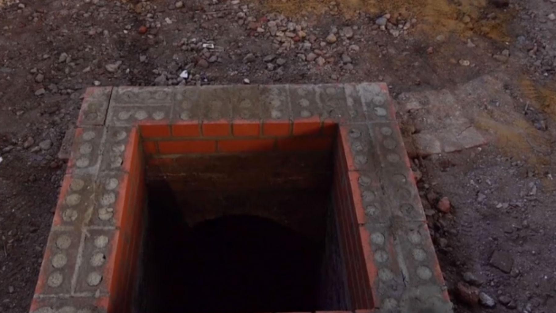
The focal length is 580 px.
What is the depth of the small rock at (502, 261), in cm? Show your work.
Opposite edges: (491, 255), (513, 266)
Actual span ≈ 13.0 cm
Span in the image = √((513 - 491)² + (266 - 255)²) = 25 px
Depth = focal length · actual span / span in the image = 580 · 13.0 / 25 = 301.6 cm
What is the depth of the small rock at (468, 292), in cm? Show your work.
Opposite edges: (454, 289), (479, 299)
Actual span ≈ 13.4 cm
Span in the image = √((479 - 454)² + (299 - 289)²) = 27 px
Depth = focal length · actual span / span in the image = 580 · 13.4 / 27 = 287.9 cm
